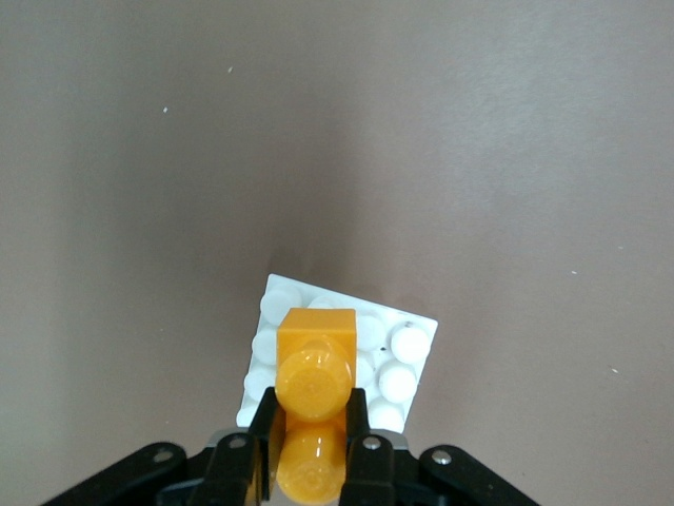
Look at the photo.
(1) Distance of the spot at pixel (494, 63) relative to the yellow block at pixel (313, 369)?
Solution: 22.6 cm
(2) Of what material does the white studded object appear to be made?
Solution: Plastic
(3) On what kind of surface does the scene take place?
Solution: The scene takes place on a plain, smooth, greyish-brown surface with a few small white specks.
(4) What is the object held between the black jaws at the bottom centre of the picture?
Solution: A yellow-orange toy brick
